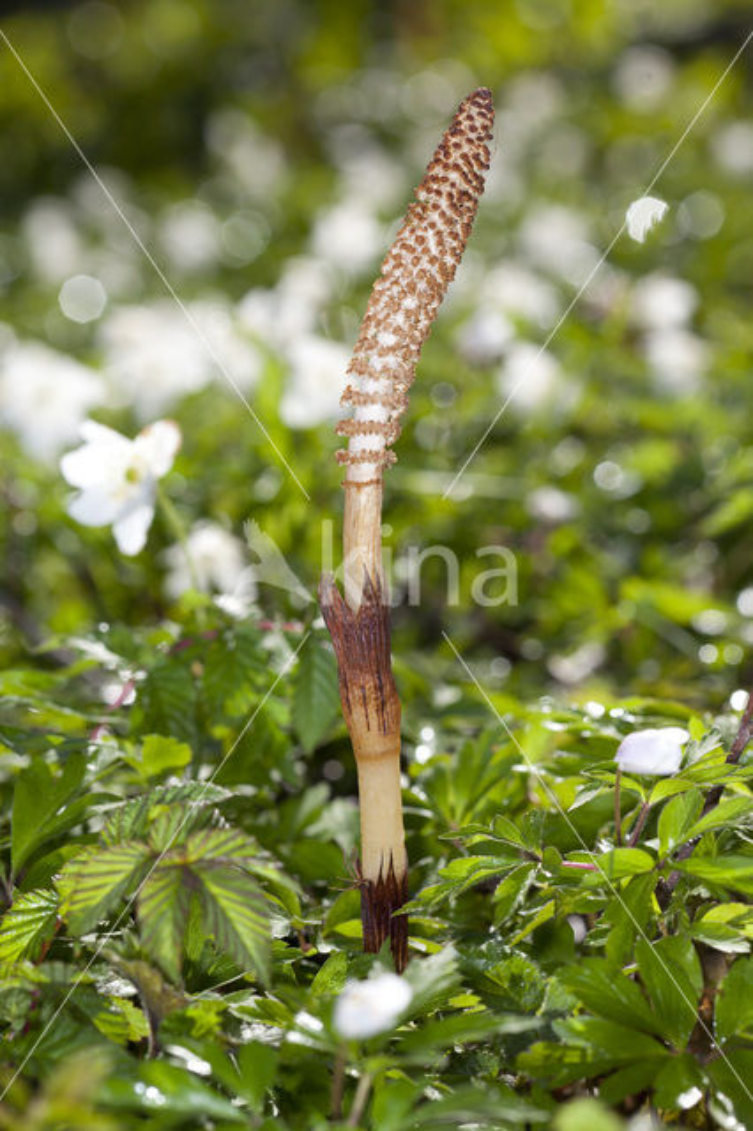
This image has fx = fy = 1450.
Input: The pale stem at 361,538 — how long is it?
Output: About 3.3 cm
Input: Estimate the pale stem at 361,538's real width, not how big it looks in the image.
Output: About 0.9 cm
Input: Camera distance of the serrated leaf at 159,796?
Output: About 35.0 cm
